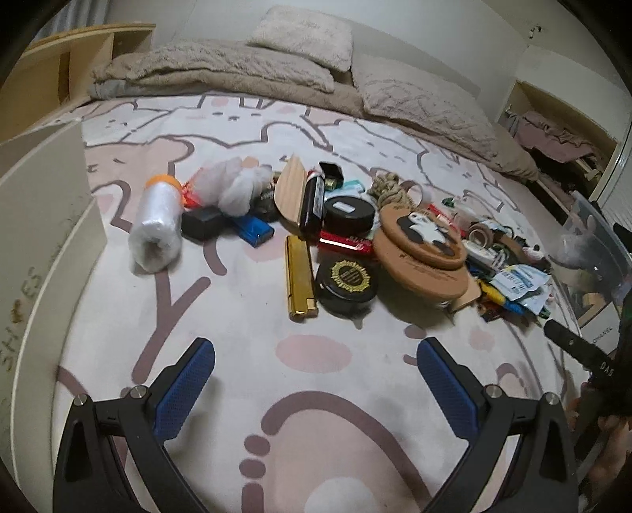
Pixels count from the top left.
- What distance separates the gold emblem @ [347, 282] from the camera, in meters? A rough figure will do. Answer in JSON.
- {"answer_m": 0.18}
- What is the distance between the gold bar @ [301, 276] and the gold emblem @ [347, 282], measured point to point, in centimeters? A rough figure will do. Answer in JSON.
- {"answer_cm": 3}
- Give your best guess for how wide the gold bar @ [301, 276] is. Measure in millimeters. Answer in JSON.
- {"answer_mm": 21}
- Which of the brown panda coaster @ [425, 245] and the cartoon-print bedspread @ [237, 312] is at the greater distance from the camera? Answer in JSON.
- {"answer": "brown panda coaster"}
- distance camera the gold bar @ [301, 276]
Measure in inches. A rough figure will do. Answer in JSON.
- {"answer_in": 7}
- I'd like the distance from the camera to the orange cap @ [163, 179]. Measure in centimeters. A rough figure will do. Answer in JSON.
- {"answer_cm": 18}
